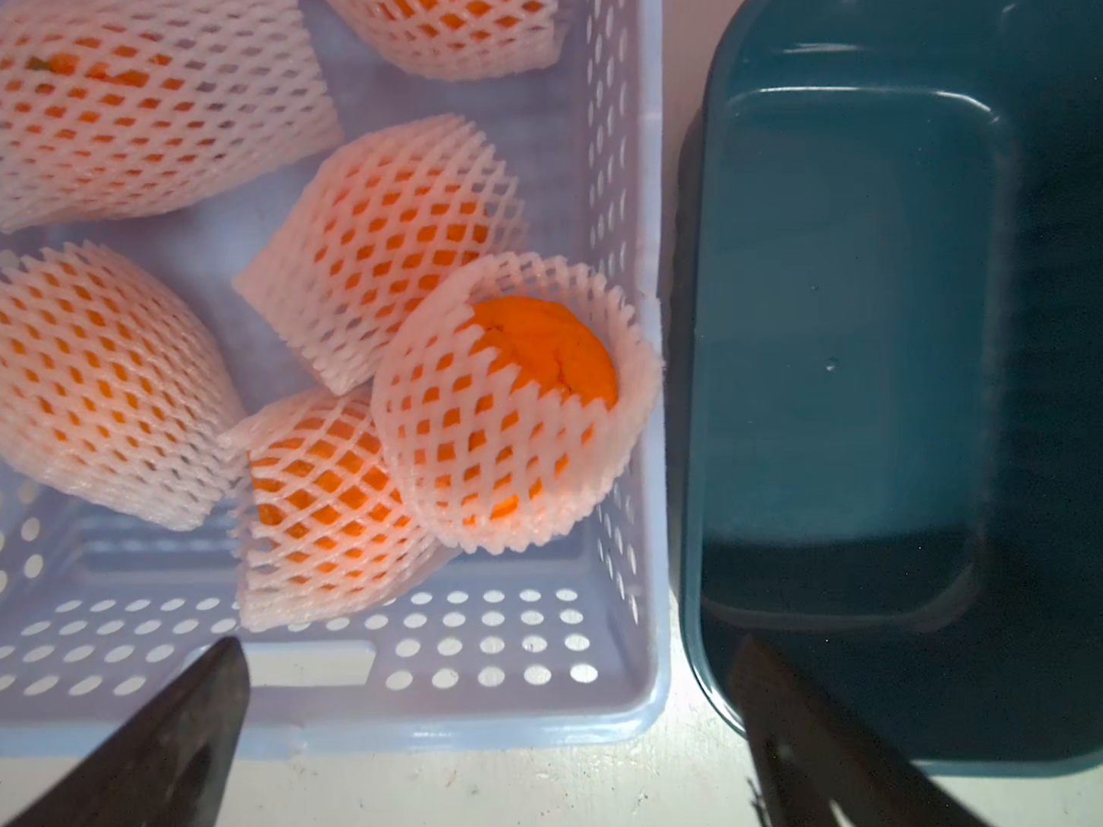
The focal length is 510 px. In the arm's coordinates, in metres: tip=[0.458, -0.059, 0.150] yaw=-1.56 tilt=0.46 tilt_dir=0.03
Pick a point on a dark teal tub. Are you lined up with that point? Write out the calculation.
Dark teal tub: pixel (948, 288)
Where the gripper would land: (493, 496)
Error right in the picture ≈ 0.192 m
Error up in the picture ≈ 0.085 m
Picture right, in the arm's axes = (cos(yaw), sin(yaw)) = (cos(-1.56), sin(-1.56)) = (0.011, -1.000)
Picture up, in the arm's axes = (-sin(yaw), cos(yaw)) = (1.000, 0.011)
Move = error right × picture right + error up × picture up = 0.192 × (0.011, -1.000) + 0.085 × (1.000, 0.011) = (0.087, -0.191) m
New position = tip + move = (0.458, -0.059) + (0.087, -0.191) = (0.545, -0.250) m
Distance to move = √(0.087² + (-0.191)²) = 0.210 m
Lined up (within 0.02 m)? 0.210 ≥ 0.02, so no
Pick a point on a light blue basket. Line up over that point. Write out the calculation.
Light blue basket: pixel (15, 610)
Where the gripper would land: (493, 496)
Error right in the picture ≈ -0.189 m
Error up in the picture ≈ -0.036 m
Picture right, in the arm's axes = (cos(yaw), sin(yaw)) = (cos(-1.56), sin(-1.56)) = (0.011, -1.000)
Picture up, in the arm's axes = (-sin(yaw), cos(yaw)) = (1.000, 0.011)
Move = error right × picture right + error up × picture up = -0.189 × (0.011, -1.000) + (-0.036) × (1.000, 0.011) = (-0.038, 0.189) m
New position = tip + move = (0.458, -0.059) + (-0.038, 0.189) = (0.420, 0.130) m
Distance to move = √((-0.038)² + 0.189²) = 0.193 m
Lined up before the move (within 0.02 m)? 0.193 ≥ 0.02, so no
